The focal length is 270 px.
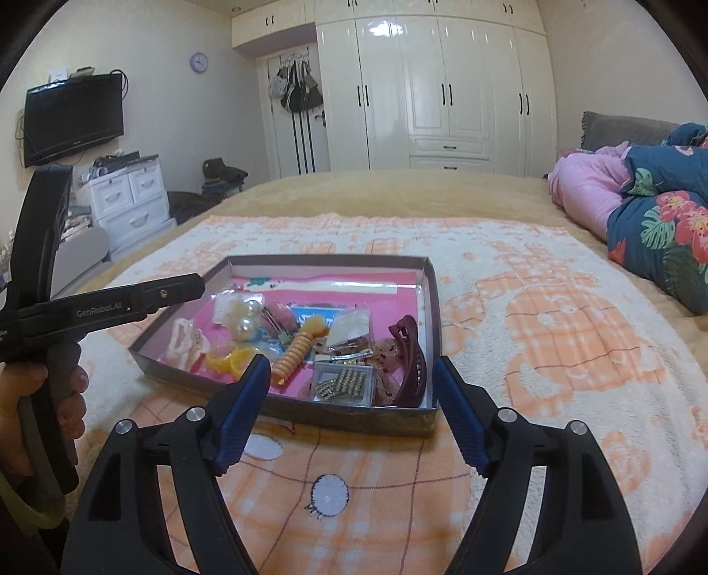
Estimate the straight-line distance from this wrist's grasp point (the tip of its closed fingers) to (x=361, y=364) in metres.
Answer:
0.08

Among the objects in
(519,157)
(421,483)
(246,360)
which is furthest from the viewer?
(519,157)

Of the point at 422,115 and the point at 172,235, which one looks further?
the point at 422,115

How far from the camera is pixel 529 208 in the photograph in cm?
70.1

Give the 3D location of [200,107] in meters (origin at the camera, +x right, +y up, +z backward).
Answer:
(-1.397, 1.696, -1.790)

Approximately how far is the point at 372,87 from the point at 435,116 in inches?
25.98

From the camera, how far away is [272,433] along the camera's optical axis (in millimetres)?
181

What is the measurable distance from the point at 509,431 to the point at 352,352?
0.16 meters

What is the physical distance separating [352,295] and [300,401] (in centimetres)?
18.6

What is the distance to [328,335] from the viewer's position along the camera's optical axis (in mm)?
245

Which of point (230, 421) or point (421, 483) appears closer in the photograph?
point (230, 421)

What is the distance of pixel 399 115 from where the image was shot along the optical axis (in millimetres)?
2150

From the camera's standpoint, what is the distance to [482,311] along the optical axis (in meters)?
0.28

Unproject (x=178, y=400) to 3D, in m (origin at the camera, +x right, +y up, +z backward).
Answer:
(-0.161, -0.102, -0.202)

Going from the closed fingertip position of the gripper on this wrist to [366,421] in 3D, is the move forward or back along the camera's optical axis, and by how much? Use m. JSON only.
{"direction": "forward", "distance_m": 0.038}

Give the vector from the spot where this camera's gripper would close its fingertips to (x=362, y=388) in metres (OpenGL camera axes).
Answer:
(0.006, -0.029, -0.046)

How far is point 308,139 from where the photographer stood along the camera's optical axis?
2.87 metres

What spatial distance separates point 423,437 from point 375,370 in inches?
2.40

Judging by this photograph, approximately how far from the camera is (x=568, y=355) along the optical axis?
20.3 cm

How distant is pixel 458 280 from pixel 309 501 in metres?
0.30

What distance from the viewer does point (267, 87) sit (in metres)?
2.58

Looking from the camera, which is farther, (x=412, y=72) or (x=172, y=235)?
(x=412, y=72)

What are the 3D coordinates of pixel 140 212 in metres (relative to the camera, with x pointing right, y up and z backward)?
(-1.235, 0.460, -1.182)

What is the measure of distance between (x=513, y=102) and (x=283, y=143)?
266.9 centimetres

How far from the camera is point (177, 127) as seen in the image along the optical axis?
5.295 ft

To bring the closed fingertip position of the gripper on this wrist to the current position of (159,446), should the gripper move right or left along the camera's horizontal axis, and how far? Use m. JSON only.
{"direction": "left", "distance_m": 0.058}

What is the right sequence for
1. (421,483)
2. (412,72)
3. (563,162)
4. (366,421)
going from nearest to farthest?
(421,483) → (366,421) → (563,162) → (412,72)
